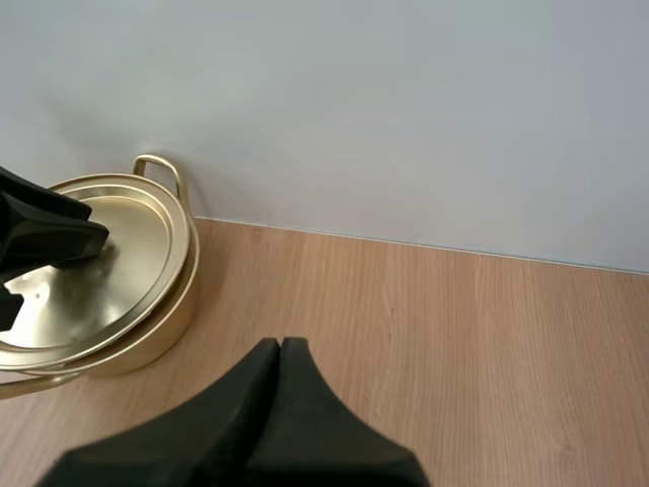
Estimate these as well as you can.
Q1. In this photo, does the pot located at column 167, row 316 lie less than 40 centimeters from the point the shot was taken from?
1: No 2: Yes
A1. 2

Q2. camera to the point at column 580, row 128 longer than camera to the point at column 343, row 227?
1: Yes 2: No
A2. 2

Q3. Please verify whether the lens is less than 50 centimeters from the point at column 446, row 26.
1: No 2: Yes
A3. 2

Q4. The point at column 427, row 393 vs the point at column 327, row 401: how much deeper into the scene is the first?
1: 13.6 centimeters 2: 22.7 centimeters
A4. 2

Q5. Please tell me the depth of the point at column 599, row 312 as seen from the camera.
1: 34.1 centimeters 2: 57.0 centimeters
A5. 1

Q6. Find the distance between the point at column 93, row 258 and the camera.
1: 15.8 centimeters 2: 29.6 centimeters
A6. 2

